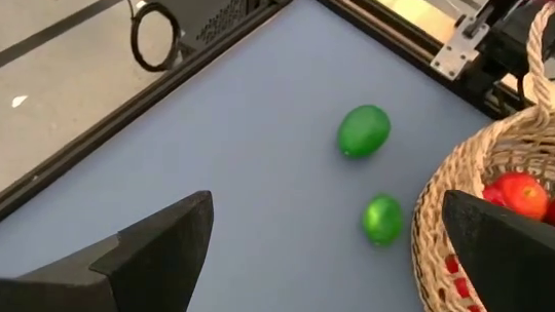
**what depth is the spot at (266, 285) at
Give it in m.**
roughly 0.408 metres

**ok so the spot at (258, 238) and the spot at (149, 18), which one is further away from the camera in this shot**
the spot at (149, 18)

**Which object lies further away from the lens, the spot at (491, 300) or the spot at (450, 112)?**
the spot at (450, 112)

**How far does the camera sit from the spot at (189, 171) in m?**
roughly 0.461 metres

**What is the distance between the spot at (450, 112) and the spot at (265, 8), measured point to point in m?**
roughly 0.375 metres

